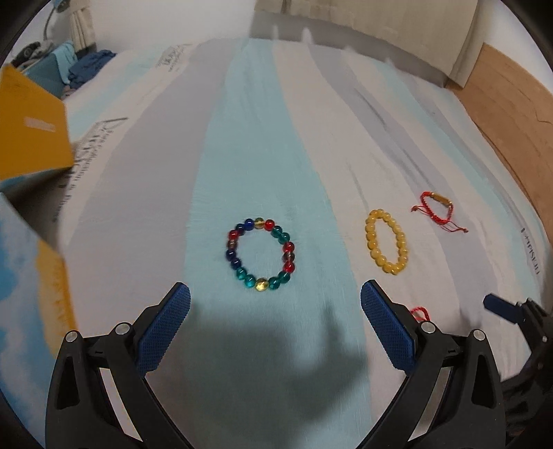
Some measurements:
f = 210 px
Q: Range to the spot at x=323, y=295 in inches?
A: 6.6
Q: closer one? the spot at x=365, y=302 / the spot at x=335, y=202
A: spot at x=365, y=302
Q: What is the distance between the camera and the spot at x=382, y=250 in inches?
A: 7.9
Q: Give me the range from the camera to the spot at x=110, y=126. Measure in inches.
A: 11.1
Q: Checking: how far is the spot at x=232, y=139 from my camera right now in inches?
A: 10.8
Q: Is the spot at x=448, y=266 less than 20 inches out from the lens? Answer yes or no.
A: yes
